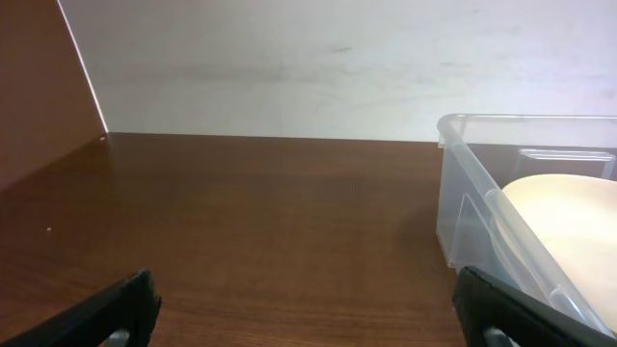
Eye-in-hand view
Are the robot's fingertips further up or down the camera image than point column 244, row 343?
up
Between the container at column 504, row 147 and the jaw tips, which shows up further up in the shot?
the container at column 504, row 147
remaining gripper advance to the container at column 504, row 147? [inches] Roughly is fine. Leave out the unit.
10
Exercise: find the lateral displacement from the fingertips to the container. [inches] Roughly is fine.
right 8
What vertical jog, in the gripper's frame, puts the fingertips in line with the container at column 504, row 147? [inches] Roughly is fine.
down 2
